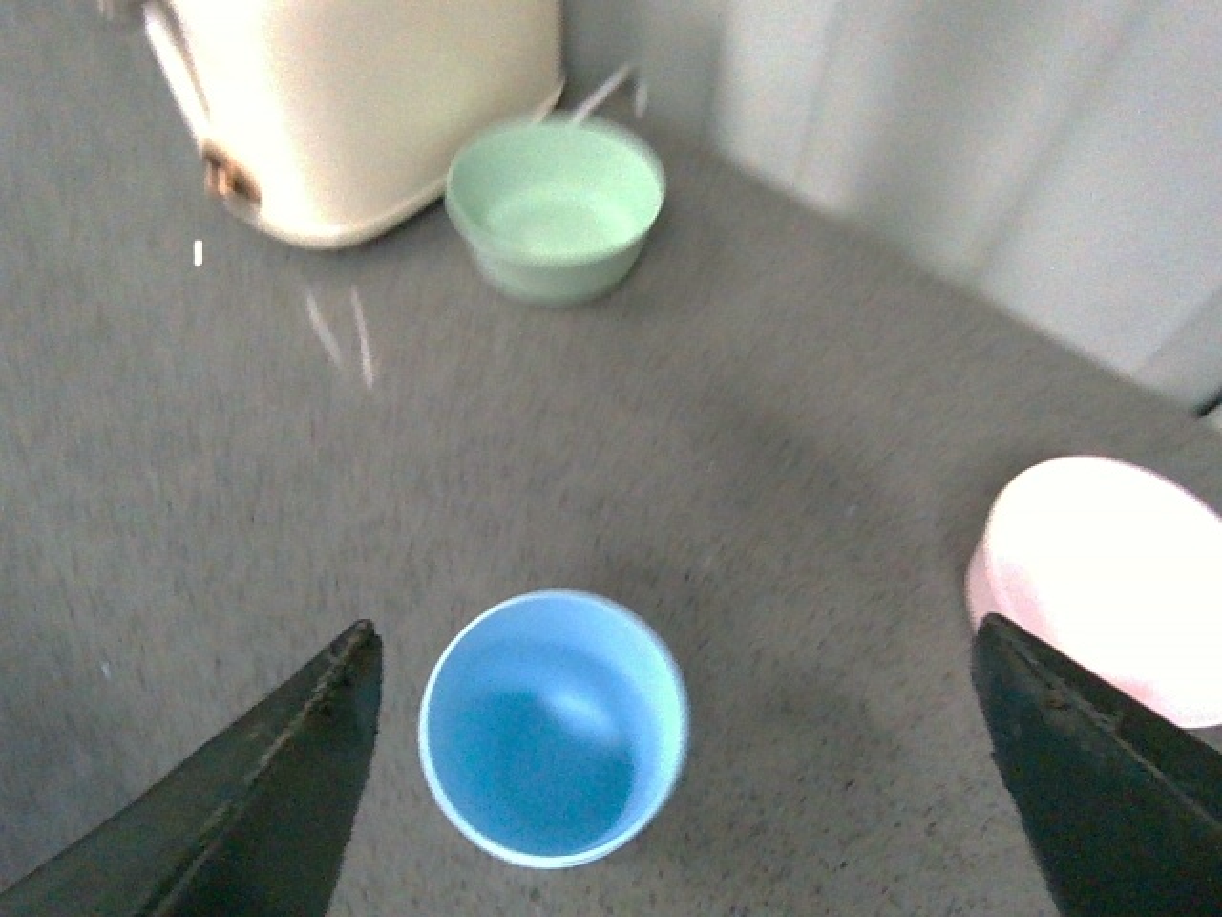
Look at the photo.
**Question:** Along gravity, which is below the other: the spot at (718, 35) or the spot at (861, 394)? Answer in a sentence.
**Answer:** It's the spot at (861, 394).

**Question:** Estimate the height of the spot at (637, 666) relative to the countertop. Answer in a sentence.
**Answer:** It's 5.3 centimeters up.

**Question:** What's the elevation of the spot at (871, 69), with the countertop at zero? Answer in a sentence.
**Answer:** Its height is 14.2 centimeters.

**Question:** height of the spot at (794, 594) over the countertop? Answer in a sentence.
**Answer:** Its height is 0.0 centimeters.

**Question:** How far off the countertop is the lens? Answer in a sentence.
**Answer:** The camera is at 34.7 centimeters.

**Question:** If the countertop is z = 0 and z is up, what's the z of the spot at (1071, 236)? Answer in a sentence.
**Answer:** Its height is 10.6 centimeters.

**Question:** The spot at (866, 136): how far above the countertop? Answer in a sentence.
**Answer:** It's 10.7 centimeters up.

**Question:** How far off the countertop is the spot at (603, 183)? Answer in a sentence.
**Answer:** It's 4.3 centimeters up.

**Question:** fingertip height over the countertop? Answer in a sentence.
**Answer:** The drop is 25.4 centimeters.

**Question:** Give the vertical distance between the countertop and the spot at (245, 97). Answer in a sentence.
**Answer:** Its height is 13.5 centimeters.

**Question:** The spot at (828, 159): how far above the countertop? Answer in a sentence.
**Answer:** Its height is 8.8 centimeters.

